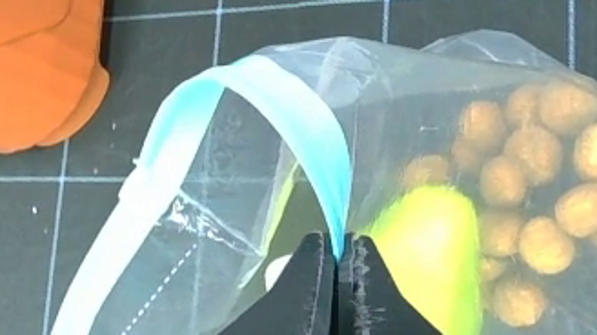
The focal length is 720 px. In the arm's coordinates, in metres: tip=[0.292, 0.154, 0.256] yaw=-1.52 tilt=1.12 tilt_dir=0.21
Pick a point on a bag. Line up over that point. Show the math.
Bag: at (470, 153)
Spot straight below the gripper: (486, 295)
Offset right in the picture ~ -0.002 m
Offset up in the picture ~ 0.070 m
Picture right, in the arm's axes = (cos(yaw), sin(yaw)) = (cos(-1.52), sin(-1.52)) = (0.051, -0.999)
Picture up, in the arm's axes = (-sin(yaw), cos(yaw)) = (0.999, 0.051)
Move = offset right * picture right + offset up * picture up = -0.002 * (0.051, -0.999) + 0.070 * (0.999, 0.051) = (0.070, 0.006) m
Target = tip + move = (0.292, 0.154) + (0.070, 0.006) = (0.362, 0.160) m
Distance to move = sqrt(0.070**2 + 0.006**2) = 0.070 m
Lined up to begin with (within 0.02 m)? 0.070 >= 0.02, so no
